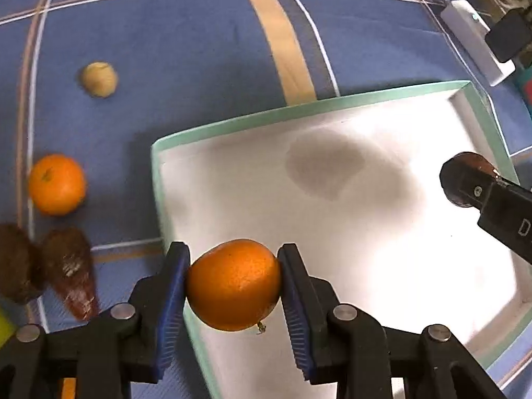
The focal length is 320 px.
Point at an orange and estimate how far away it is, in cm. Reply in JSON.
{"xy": [234, 285], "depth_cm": 9.4}
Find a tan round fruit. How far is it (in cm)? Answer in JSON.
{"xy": [97, 77], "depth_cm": 20.1}
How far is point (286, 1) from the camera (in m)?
0.267
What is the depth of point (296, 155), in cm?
21.5
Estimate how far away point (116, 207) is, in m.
0.192
